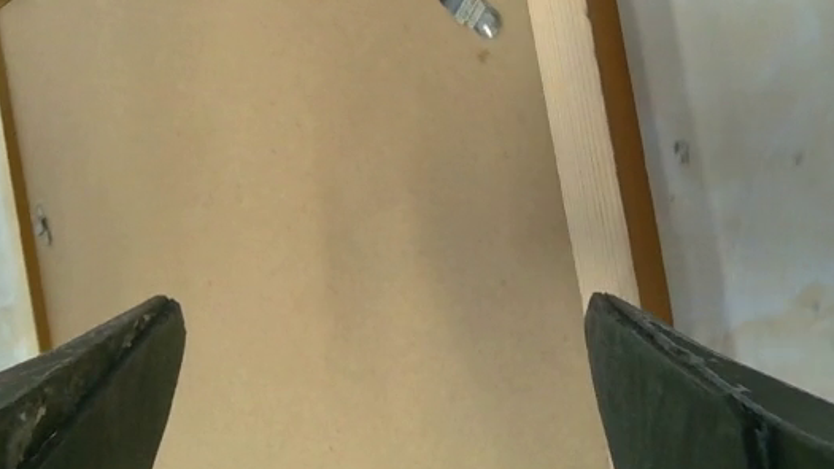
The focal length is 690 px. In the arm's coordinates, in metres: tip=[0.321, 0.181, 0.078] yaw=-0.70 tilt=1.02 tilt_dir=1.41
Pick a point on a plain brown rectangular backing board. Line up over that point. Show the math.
Plain brown rectangular backing board: pixel (281, 155)
Where the gripper would land: (527, 277)
Error right in the picture ≈ -0.100 m
Error up in the picture ≈ 0.037 m
Picture right, in the arm's axes = (cos(yaw), sin(yaw)) = (cos(-0.70), sin(-0.70)) = (0.765, -0.644)
Picture up, in the arm's axes = (-sin(yaw), cos(yaw)) = (0.644, 0.765)
Move = error right * picture right + error up * picture up = -0.100 * (0.765, -0.644) + 0.037 * (0.644, 0.765) = (-0.053, 0.093) m
Goal = tip + move = (0.321, 0.181) + (-0.053, 0.093) = (0.268, 0.274) m
Distance to move = sqrt((-0.053)^2 + 0.093^2) = 0.107 m
Already lined up (within 0.02 m)? 0.107 >= 0.02, so no
